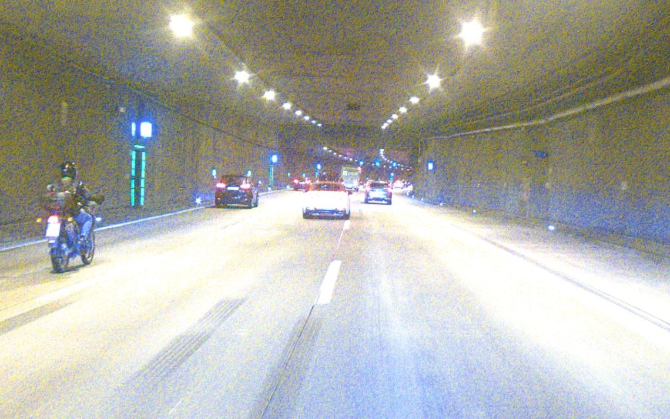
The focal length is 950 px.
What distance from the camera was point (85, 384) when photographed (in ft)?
24.4

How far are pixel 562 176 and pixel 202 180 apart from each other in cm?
2863

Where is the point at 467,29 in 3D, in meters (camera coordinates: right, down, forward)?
(2.97, -3.85, 21.04)

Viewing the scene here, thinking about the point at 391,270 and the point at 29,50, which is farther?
the point at 29,50

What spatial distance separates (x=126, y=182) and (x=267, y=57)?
1134 centimetres

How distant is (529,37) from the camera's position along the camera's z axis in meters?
22.9

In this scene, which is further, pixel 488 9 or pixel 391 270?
pixel 488 9

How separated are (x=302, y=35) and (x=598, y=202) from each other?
10129mm

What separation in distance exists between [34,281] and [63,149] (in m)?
16.2

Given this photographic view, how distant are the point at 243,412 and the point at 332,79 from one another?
2875 centimetres

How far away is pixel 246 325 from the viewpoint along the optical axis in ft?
33.9

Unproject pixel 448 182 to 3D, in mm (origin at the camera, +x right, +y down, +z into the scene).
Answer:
(8780, -2027, 73034)

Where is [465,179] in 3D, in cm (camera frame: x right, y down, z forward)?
(858, -189, 6219)

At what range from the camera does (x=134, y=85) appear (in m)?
37.7

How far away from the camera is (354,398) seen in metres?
6.91

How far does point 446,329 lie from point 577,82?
73.2ft

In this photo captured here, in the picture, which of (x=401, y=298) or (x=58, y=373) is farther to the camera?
(x=401, y=298)

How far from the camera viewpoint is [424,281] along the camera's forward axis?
1497cm

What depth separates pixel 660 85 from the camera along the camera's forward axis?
2065cm

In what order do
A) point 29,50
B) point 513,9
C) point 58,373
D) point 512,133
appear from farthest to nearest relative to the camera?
point 512,133, point 29,50, point 513,9, point 58,373

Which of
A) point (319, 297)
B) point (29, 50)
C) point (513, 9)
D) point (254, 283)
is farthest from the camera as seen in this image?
point (29, 50)

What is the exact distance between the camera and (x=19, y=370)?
801 cm

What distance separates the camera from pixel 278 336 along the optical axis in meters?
9.68
